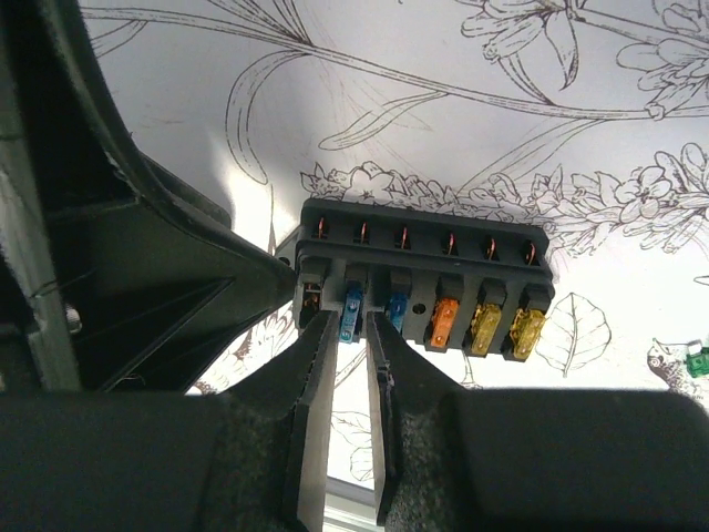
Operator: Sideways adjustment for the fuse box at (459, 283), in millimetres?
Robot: Close to 41 millimetres right.
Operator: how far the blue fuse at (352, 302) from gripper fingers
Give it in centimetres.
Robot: About 0.8 centimetres from the blue fuse at (352, 302).
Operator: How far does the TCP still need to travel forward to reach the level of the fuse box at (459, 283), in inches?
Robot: 0.4 inches more.
